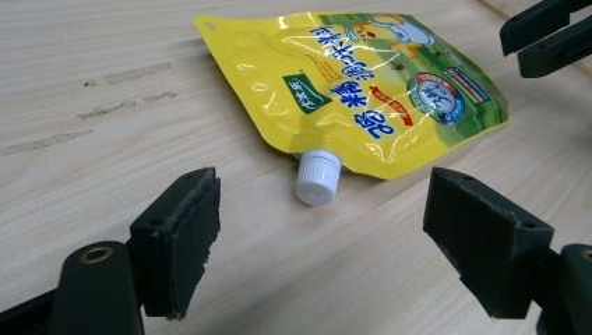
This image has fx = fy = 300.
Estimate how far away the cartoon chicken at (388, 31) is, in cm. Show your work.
True size ≈ 5.9 cm
Edges: (360, 23), (432, 44)
Apparent size = √((432 - 360)² + (44 - 23)²) = 75 px
Depth = focal length × true size / apparent size = 300 × 5.9 / 75 = 23.6 cm
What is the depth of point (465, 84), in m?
0.21
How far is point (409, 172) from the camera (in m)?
0.19
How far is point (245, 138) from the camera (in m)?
0.18
